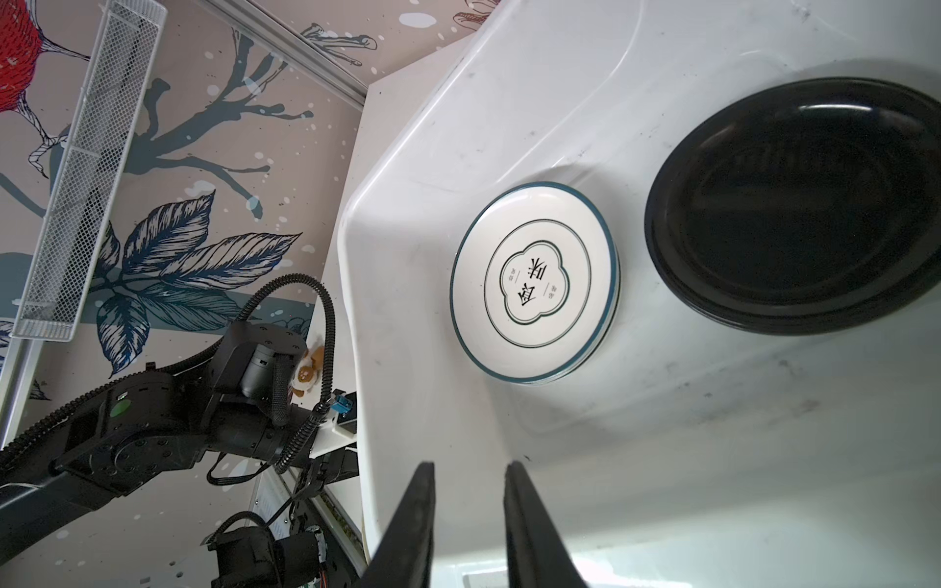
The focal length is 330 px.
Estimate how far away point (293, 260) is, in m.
0.723
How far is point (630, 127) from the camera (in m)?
0.304
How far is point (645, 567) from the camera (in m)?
0.123
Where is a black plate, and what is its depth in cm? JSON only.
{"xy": [792, 223], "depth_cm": 21.1}
